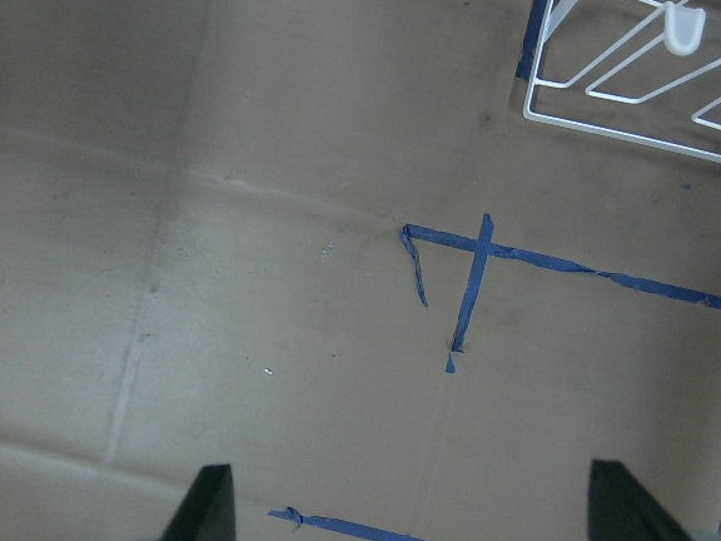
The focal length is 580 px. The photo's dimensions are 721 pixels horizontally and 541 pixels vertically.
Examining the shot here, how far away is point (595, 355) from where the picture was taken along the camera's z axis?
0.455 m

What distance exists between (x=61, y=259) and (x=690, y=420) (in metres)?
0.514

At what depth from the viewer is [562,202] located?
0.453 m

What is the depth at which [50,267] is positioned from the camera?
463 mm

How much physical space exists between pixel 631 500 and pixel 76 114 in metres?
0.472

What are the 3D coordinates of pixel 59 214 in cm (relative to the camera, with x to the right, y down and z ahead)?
(-23.9, -4.4, 46.2)

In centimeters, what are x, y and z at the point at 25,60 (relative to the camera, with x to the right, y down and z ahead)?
(-26.6, -16.7, 46.0)

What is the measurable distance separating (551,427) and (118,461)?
0.346 meters

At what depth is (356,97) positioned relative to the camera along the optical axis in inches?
17.90

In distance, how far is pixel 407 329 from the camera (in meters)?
0.458

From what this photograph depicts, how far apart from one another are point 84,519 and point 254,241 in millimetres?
262

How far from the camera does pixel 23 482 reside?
0.469 m

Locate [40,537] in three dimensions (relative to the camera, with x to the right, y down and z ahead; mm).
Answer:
(-258, 215, 470)

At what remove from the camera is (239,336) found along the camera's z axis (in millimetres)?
462

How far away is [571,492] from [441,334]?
162 millimetres

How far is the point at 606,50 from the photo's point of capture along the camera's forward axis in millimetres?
445

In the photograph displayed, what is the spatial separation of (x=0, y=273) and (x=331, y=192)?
0.271 m

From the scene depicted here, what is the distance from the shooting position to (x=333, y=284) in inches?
18.06
